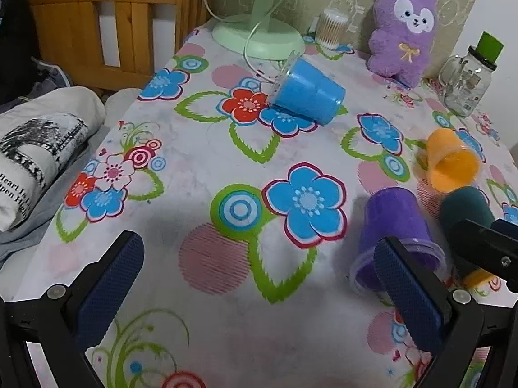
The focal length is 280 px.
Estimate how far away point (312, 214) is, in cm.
25.3
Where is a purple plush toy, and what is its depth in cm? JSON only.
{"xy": [401, 42], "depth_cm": 44.2}
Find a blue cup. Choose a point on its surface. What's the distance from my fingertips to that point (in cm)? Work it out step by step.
Where the fingertips would meet: pixel (256, 226), depth ~ 13.1 cm
Blue cup: pixel (303, 91), depth ~ 31.0 cm
Forward = object depth - fingertip depth = 31.0 - 13.1 = 17.9 cm
Right of the fingertips ~ 5.4 cm
Down from the fingertips ~ -10.7 cm
Distance = sqrt(forward**2 + right**2 + down**2) = sqrt(17.9**2 + 5.4**2 + (-10.7)**2) = 21.5 cm
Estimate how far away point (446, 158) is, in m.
0.33
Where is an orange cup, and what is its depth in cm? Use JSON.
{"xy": [453, 164], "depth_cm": 31.4}
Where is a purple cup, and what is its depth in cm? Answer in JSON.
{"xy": [393, 213], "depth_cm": 19.8}
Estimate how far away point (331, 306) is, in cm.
19.4
